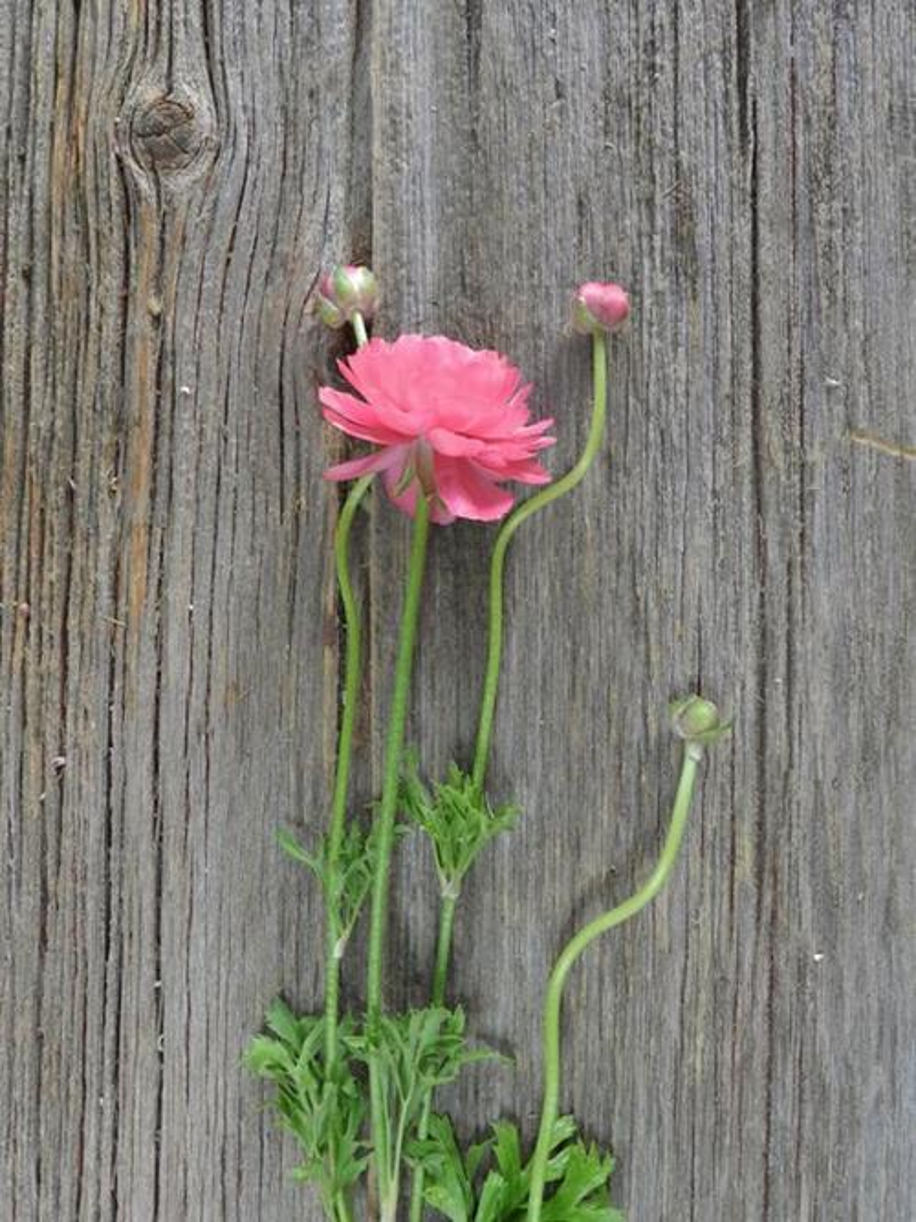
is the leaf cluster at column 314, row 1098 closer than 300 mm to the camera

no

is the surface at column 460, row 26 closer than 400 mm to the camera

no

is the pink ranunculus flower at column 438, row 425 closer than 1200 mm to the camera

yes

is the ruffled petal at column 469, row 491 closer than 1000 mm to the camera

yes

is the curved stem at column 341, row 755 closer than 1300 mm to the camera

yes

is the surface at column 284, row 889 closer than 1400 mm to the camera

yes

